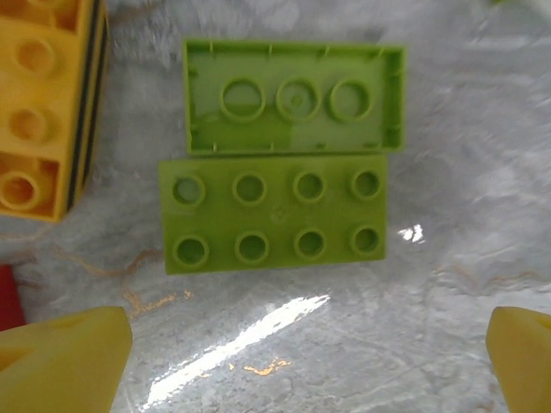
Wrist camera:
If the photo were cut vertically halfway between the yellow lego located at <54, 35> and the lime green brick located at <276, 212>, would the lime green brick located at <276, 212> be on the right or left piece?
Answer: right
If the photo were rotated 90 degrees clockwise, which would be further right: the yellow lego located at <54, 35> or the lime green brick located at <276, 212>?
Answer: the yellow lego
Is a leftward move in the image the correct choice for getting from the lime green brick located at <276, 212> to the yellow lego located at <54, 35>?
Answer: yes
